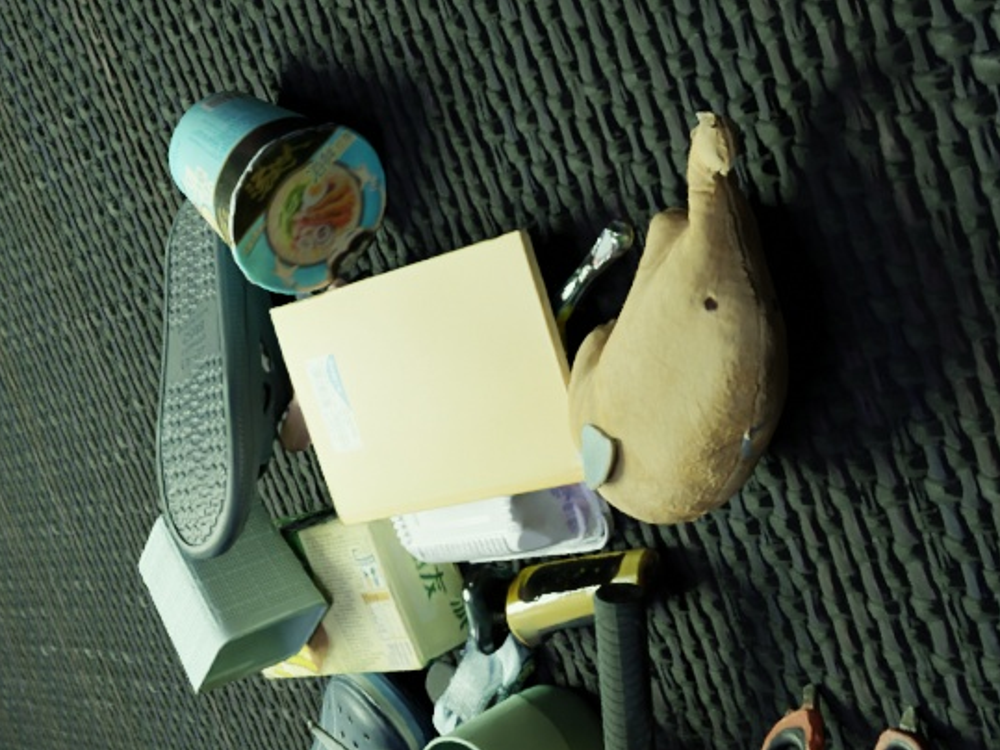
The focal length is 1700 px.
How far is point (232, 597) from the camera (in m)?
1.17
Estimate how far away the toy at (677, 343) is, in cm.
84.4
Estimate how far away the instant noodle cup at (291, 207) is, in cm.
108.1
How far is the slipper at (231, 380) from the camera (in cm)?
118.7
